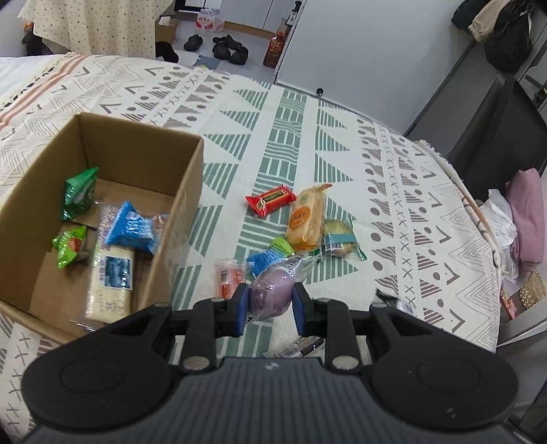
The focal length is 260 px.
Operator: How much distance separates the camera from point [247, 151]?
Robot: 36.4cm
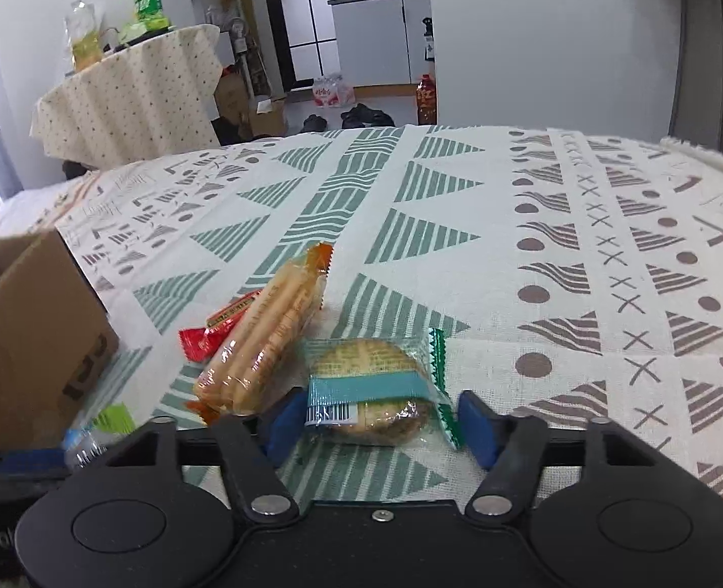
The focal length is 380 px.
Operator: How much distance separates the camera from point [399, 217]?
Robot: 27.1cm
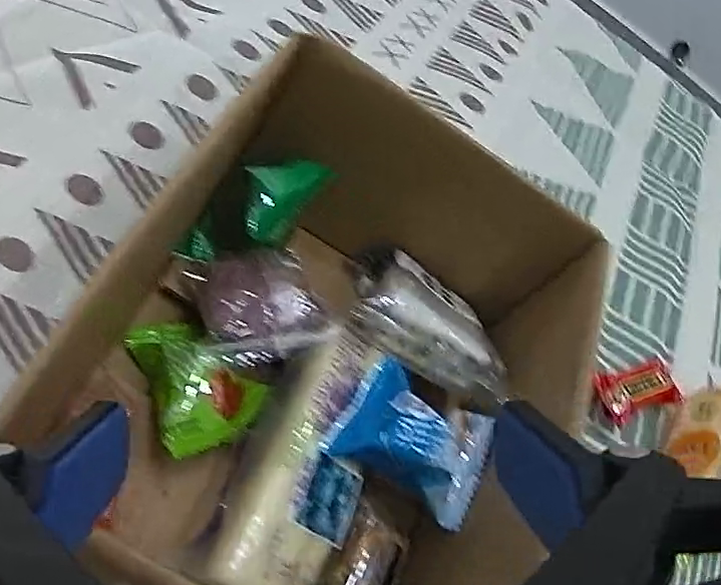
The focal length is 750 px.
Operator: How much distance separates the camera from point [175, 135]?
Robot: 33.5cm
